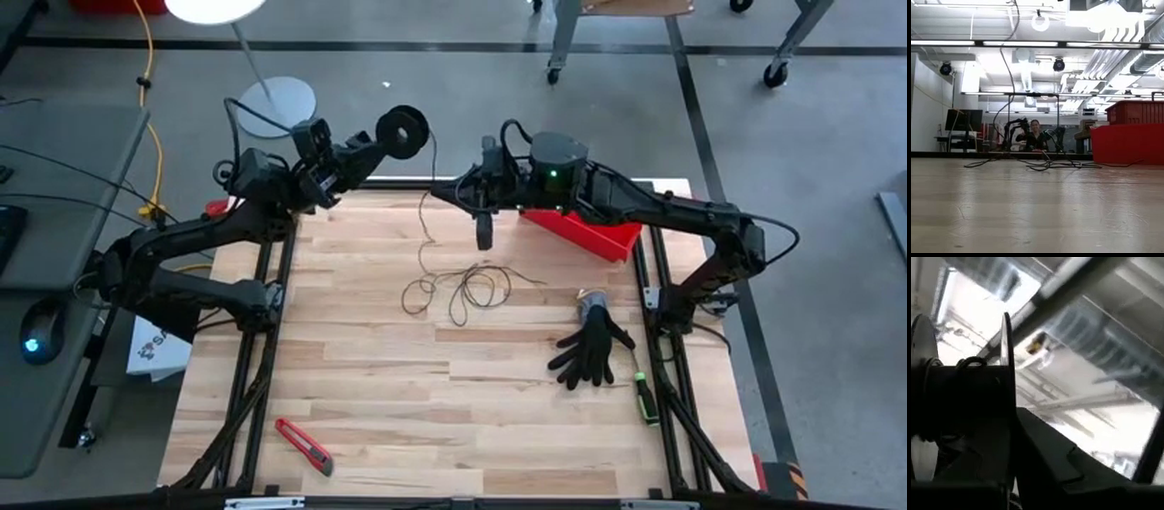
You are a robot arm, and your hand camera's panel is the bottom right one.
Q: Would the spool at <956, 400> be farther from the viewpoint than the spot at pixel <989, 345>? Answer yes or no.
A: no
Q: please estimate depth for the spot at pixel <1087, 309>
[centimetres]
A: ~280.8 cm
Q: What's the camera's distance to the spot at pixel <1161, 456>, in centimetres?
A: ~79.3 cm
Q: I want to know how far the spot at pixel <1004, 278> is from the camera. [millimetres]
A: ~2643 mm
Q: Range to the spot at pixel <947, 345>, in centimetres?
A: ~509.0 cm
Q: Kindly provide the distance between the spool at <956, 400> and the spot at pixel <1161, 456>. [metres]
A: ~0.763 m
